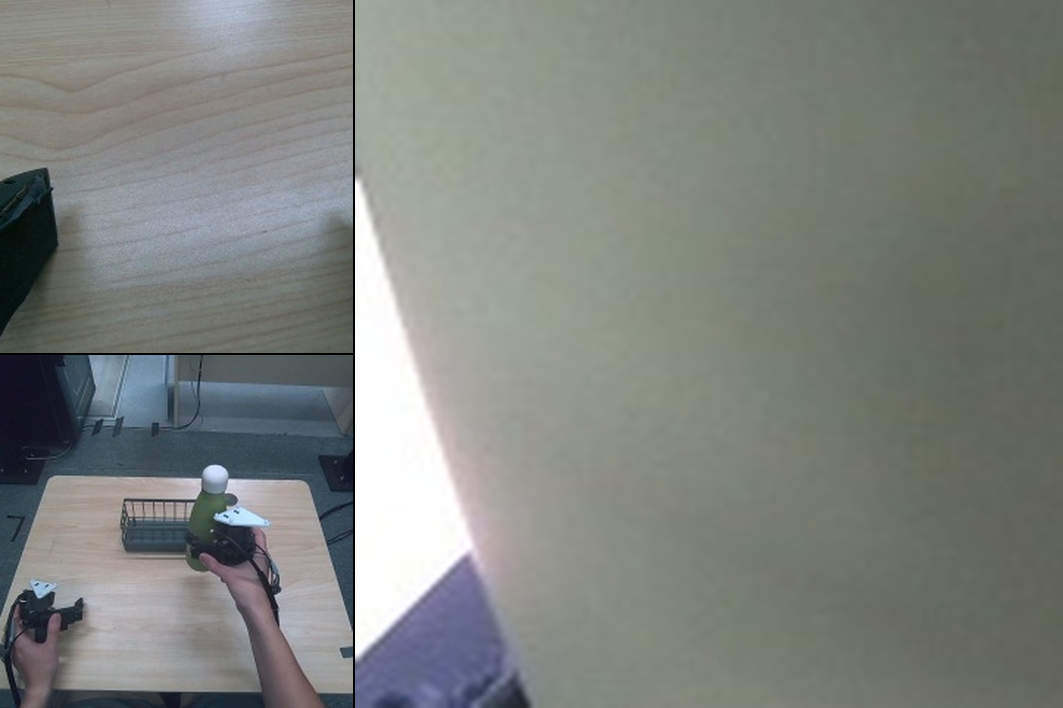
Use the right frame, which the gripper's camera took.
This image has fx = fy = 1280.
Calculate the distance from the point at x=375, y=600 to the point at x=878, y=248. Use inches. Format: JSON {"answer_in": 14.8}
Estimate the camera's range to the point at x=878, y=248. Use inches. Format: JSON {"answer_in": 1.6}
distance from camera to the point at x=902, y=160 (inches)? Format: JSON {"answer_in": 1.5}
Judging from the image, how far is the point at x=990, y=564 from the point at x=814, y=207 (inches)? Format: JSON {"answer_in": 0.5}
What is the distance between the camera and the point at x=990, y=564 (inches)? Format: JSON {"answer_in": 1.7}
Estimate the distance between the camera and the point at x=375, y=600. Use inches. Format: JSON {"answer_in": 15.5}
From this vantage point, how far off is the point at x=1025, y=372 (inches)? Format: JSON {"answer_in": 1.6}
